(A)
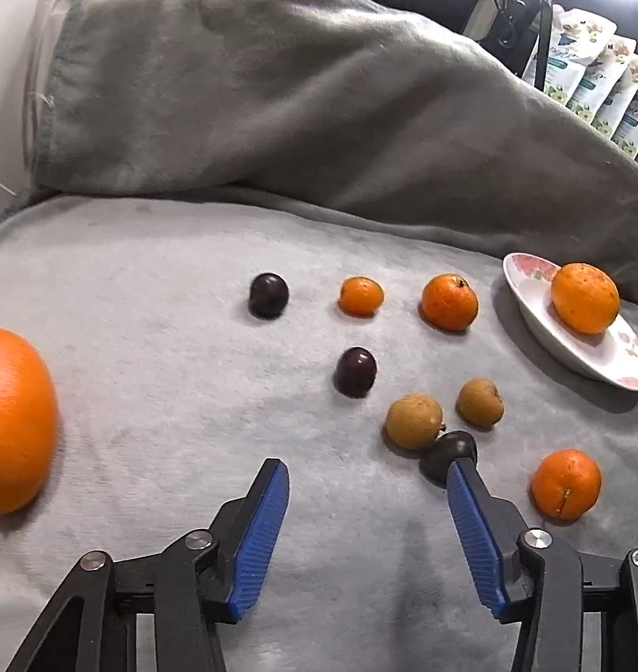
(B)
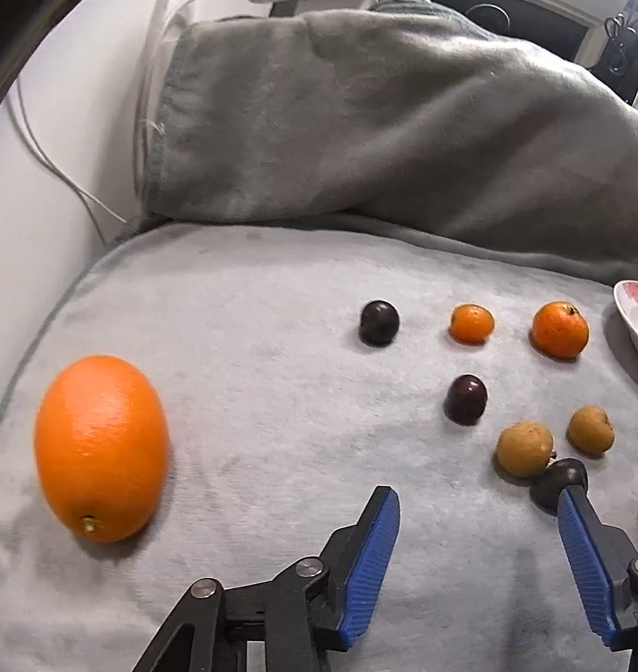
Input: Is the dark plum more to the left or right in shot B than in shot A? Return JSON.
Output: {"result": "right"}
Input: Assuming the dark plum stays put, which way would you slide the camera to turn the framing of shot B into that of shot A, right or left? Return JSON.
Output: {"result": "right"}
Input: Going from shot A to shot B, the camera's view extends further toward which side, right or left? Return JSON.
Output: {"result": "left"}
